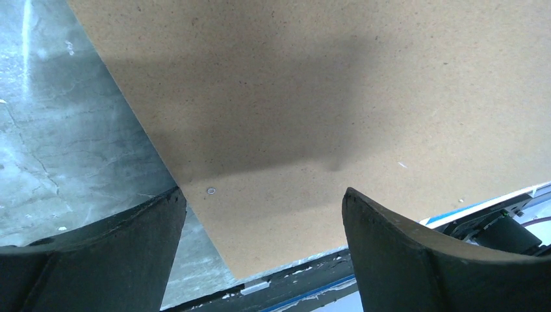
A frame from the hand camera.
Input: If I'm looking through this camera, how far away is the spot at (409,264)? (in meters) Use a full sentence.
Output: From where the picture was taken, the spot at (409,264) is about 0.074m away.
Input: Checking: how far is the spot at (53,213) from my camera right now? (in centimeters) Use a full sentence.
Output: The distance from the camera to the spot at (53,213) is 12.7cm.
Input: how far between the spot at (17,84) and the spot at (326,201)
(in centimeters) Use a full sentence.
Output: The real-world distance between the spot at (17,84) and the spot at (326,201) is approximately 16.7cm.
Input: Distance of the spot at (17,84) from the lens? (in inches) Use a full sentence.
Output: Measured from the camera, the spot at (17,84) is 3.6in away.
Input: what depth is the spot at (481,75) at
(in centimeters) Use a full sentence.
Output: The spot at (481,75) appears at a camera distance of 17.2cm.
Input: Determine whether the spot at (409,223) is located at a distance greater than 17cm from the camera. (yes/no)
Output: no
